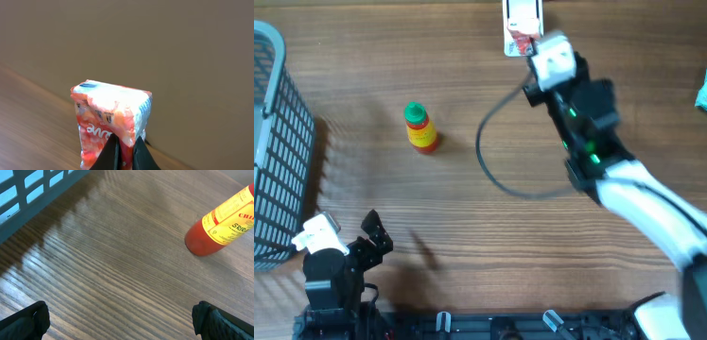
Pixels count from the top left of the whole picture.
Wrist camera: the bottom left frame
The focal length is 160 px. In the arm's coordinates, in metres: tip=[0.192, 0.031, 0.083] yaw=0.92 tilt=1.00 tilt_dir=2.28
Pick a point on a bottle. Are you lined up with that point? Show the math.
Bottle: at (230, 212)
Where the gripper would land, going straight down: (94, 323)
Gap right in the picture ≈ 0.156 m
Gap up in the picture ≈ 0.137 m
Picture right, in the arm's axes = (cos(yaw), sin(yaw)) = (cos(0.92), sin(0.92)) = (0.606, 0.796)
Picture up, in the arm's axes = (-sin(yaw), cos(yaw)) = (-0.796, 0.606)
Move = gap right × picture right + gap up × picture up = 0.156 × (0.606, 0.796) + 0.137 × (-0.796, 0.606) = (-0.015, 0.207) m
Target = tip + move = (0.192, 0.031) + (-0.015, 0.207) = (0.177, 0.238) m
Distance to move = √((-0.015)² + 0.207²) = 0.208 m
Lined up (within 0.02 m)? 0.208 ≥ 0.02, so no
